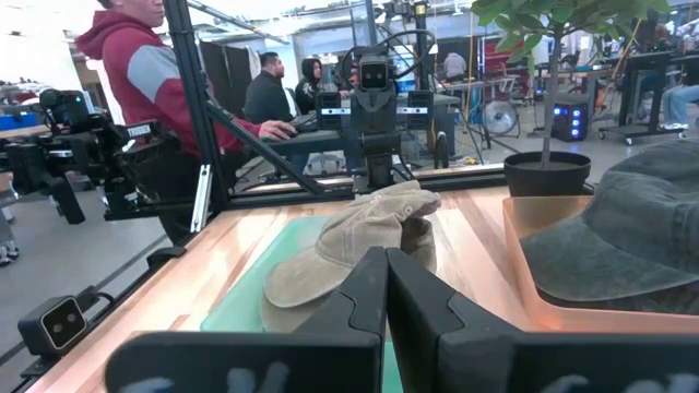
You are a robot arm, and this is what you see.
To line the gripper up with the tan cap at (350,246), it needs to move 1.1 centimetres to the left.
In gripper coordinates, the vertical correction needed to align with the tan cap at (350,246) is 9.6 centimetres down.
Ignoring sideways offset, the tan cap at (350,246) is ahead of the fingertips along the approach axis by 18.7 centimetres.
